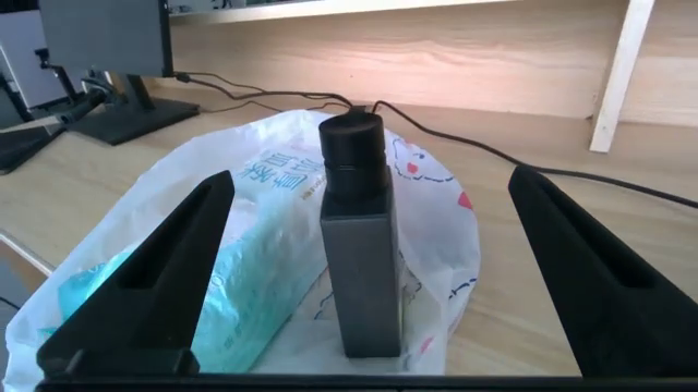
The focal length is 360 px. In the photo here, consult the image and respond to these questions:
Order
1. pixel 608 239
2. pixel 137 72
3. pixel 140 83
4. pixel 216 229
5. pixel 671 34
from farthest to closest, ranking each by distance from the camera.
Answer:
1. pixel 140 83
2. pixel 137 72
3. pixel 671 34
4. pixel 216 229
5. pixel 608 239

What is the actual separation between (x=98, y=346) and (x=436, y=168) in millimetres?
285

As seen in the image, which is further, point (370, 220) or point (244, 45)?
point (244, 45)

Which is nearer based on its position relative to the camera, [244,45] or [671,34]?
[671,34]

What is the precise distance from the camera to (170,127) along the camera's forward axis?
2.149 ft

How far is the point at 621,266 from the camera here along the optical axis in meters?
0.08

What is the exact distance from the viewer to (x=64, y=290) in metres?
0.20

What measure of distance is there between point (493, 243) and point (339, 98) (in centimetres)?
43.7

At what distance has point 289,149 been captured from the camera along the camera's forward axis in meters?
0.32

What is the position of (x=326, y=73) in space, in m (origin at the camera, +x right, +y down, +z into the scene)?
(-0.043, -0.222, 0.651)

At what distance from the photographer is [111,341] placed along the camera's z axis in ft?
0.21

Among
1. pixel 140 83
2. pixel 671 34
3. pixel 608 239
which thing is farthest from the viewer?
pixel 140 83

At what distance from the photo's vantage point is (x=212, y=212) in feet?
0.34

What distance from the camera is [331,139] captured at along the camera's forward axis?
0.507 feet

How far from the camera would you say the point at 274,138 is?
0.36 m

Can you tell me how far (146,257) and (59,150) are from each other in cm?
72.4

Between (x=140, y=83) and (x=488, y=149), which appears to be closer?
(x=488, y=149)

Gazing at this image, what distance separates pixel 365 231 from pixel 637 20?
36.6 centimetres

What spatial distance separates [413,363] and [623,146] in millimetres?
387

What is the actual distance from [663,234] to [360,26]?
0.48 meters

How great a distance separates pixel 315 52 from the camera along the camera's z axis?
64.1 centimetres

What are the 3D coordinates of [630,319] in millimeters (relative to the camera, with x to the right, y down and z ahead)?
(54, 24, 70)

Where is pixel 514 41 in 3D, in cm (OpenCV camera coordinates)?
(21.8, -20.6, 47.9)
